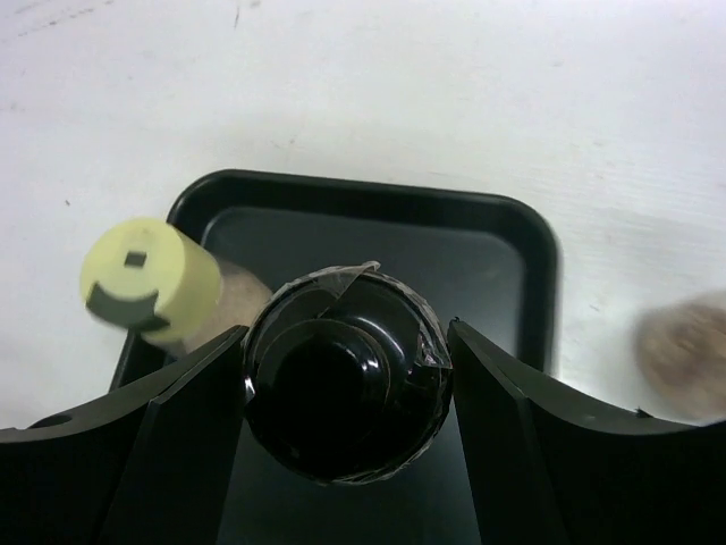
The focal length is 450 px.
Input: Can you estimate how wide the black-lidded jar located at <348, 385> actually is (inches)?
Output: 2.2 inches
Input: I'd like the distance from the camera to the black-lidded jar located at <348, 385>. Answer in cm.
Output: 11.1 centimetres
